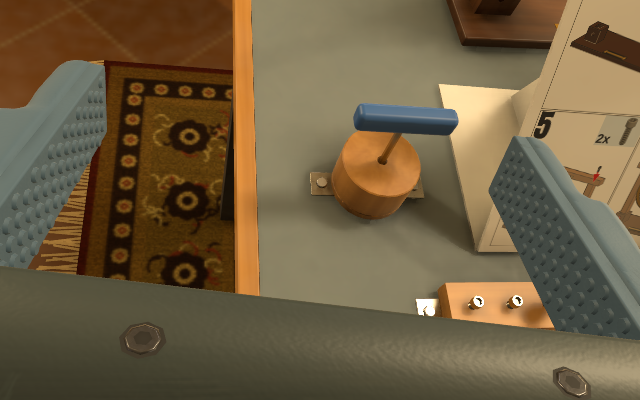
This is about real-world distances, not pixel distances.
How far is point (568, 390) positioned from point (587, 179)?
449mm

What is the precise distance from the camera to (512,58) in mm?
625

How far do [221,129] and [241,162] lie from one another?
94.0cm

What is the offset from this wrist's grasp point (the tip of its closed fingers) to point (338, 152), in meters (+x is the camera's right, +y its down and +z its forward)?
(0.019, -0.026, 0.361)

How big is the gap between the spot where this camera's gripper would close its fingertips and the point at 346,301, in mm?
312

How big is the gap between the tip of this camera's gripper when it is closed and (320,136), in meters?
0.368

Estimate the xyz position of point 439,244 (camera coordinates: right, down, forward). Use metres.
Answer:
(0.108, 0.040, 0.489)

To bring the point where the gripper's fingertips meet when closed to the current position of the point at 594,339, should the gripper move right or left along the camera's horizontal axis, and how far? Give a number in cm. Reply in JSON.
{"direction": "right", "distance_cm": 3.9}

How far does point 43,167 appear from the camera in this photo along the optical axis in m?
0.105

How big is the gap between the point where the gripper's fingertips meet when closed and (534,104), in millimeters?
315

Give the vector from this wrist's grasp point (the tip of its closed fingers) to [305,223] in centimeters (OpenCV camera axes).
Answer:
(-1.1, 3.9, 31.9)

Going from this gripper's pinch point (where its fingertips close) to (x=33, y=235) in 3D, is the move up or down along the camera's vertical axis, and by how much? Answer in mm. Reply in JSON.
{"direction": "down", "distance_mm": 25}

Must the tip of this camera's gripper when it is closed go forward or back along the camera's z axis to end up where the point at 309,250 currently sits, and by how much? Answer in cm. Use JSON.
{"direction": "forward", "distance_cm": 30.8}

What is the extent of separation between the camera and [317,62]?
56.0cm

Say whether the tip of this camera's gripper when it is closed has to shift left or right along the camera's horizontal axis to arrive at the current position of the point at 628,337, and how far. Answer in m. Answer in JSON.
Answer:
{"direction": "right", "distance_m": 0.058}

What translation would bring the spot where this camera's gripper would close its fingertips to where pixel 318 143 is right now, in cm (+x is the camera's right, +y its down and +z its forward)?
(0.0, -3.5, 36.1)

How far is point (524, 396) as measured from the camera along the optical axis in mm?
63

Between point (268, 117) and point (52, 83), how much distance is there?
1.295ft

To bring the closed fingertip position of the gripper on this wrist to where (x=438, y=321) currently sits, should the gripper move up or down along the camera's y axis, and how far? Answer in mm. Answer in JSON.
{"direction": "down", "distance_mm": 34}

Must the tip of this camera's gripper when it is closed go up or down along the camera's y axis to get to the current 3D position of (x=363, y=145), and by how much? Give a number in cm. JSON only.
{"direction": "up", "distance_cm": 2.8}
